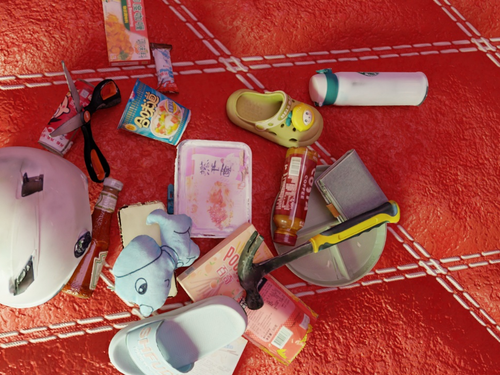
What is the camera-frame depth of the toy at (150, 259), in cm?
76.3
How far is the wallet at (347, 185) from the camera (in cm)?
88.3
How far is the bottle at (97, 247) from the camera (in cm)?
81.7
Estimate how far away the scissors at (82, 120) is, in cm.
79.4
